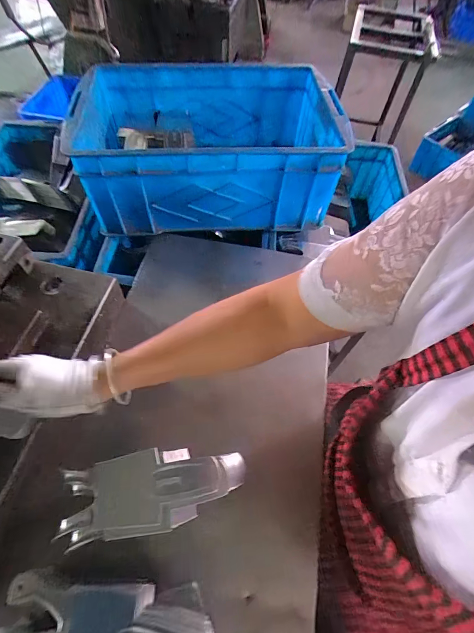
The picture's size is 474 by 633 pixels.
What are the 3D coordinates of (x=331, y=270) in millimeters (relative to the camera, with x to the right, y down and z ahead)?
(81, -39, 267)

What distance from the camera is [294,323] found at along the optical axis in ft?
1.048

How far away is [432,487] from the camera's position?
0.209 meters

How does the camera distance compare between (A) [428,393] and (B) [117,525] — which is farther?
(B) [117,525]

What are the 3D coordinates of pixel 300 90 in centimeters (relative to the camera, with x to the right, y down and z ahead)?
(13.5, -48.4, 66.8)

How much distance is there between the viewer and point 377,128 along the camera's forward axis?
1775mm

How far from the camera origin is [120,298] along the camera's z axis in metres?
0.507

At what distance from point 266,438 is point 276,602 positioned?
0.176 meters

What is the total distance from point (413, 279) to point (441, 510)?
0.151 meters

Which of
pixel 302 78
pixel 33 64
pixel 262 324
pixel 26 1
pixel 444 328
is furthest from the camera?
pixel 33 64

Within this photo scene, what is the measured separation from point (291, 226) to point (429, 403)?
18.47 inches

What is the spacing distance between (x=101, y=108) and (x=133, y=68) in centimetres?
10.1

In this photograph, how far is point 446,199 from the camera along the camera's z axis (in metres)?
0.200

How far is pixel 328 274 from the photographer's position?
10.60 inches

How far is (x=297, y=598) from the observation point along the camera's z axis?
1.146 feet

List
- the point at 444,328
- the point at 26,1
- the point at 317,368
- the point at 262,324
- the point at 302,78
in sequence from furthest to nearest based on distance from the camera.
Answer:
the point at 26,1, the point at 302,78, the point at 317,368, the point at 262,324, the point at 444,328

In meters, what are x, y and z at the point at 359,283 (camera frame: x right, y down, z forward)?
(0.097, -0.026, 0.248)

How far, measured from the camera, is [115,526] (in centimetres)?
32.5

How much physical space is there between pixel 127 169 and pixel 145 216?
9.5 centimetres

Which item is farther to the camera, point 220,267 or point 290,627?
point 220,267

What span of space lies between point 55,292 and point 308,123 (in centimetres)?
60.0

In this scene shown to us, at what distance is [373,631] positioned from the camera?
33.0cm

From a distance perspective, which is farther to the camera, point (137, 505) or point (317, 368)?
point (317, 368)
